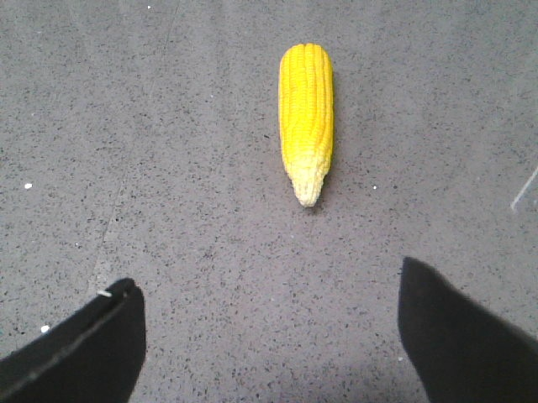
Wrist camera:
Give your best guess for how wide the corn located at 305,86 is. (in centimetres) Answer in a sentence. The breadth of the corn located at 305,86 is about 4.4 centimetres.
